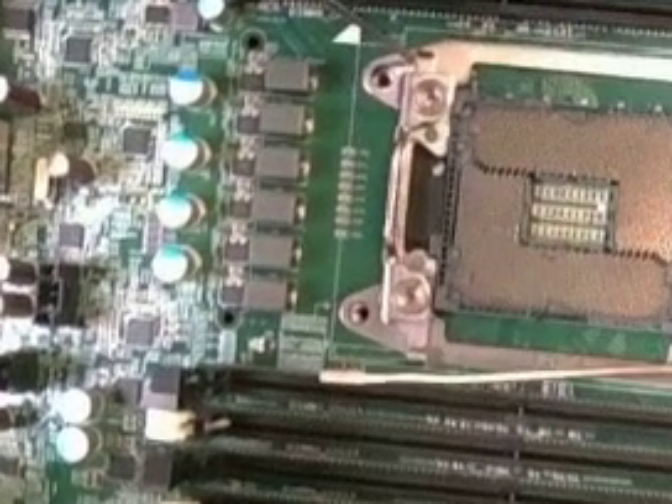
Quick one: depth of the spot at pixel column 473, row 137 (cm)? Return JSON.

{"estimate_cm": 23.1}

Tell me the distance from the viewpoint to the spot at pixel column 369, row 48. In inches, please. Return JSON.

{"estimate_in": 9.5}

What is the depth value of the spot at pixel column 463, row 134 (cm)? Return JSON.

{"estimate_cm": 23.2}

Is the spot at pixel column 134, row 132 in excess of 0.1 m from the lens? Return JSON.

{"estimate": true}

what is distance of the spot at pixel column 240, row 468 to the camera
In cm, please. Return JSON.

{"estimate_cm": 23.5}

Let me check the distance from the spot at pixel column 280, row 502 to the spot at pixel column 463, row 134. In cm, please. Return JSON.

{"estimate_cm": 9.8}

